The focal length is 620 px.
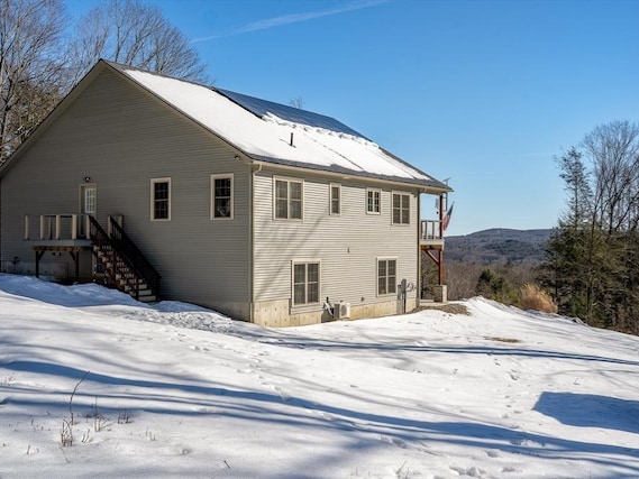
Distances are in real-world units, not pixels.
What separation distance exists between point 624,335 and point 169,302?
1882 cm

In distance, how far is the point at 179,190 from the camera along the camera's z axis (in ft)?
61.6

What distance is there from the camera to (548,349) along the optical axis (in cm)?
1836

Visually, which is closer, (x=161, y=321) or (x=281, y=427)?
(x=281, y=427)

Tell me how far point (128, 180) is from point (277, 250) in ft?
18.6

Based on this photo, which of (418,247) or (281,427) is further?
(418,247)

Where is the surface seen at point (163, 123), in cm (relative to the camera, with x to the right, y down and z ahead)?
(-482, -357, 1908)

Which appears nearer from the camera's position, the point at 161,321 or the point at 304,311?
the point at 161,321

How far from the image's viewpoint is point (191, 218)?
18543 millimetres

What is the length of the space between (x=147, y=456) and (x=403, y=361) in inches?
382

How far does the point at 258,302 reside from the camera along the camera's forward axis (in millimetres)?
17559

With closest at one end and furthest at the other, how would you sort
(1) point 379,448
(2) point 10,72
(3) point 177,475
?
1. (3) point 177,475
2. (1) point 379,448
3. (2) point 10,72

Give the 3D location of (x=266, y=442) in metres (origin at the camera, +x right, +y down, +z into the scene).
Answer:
(-0.44, 1.71, 5.23)

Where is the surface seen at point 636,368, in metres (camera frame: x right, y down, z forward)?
(8.23, 3.36, 16.36)

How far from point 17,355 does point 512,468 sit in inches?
231

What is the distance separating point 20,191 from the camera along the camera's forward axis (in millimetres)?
22879

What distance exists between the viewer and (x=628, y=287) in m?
38.2

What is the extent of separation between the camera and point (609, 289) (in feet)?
124

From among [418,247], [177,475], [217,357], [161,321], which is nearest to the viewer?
[177,475]

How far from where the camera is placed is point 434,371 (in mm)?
13073

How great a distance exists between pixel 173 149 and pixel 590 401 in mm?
13258

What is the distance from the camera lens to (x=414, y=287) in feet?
83.6

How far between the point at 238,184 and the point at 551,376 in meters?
9.52
